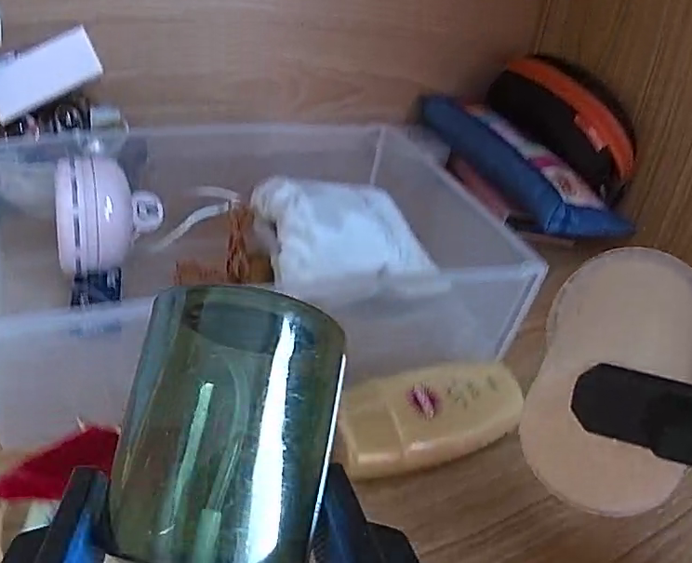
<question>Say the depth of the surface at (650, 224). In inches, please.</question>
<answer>17.2</answer>
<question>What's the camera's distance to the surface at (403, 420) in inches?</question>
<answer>9.1</answer>
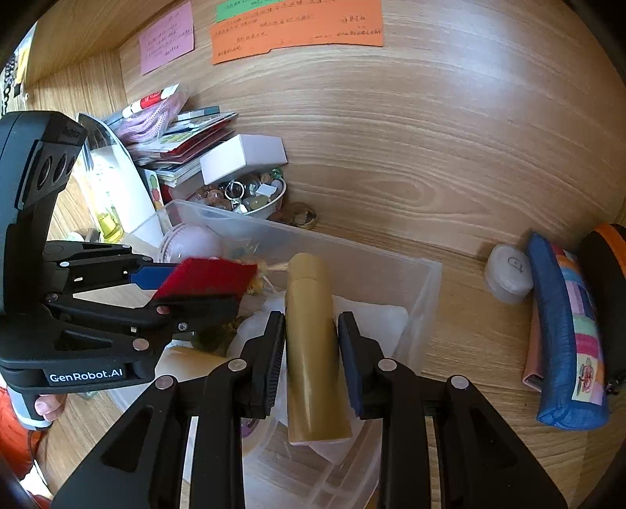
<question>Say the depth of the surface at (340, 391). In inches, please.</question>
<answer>3.7</answer>
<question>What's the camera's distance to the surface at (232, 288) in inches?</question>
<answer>5.4</answer>
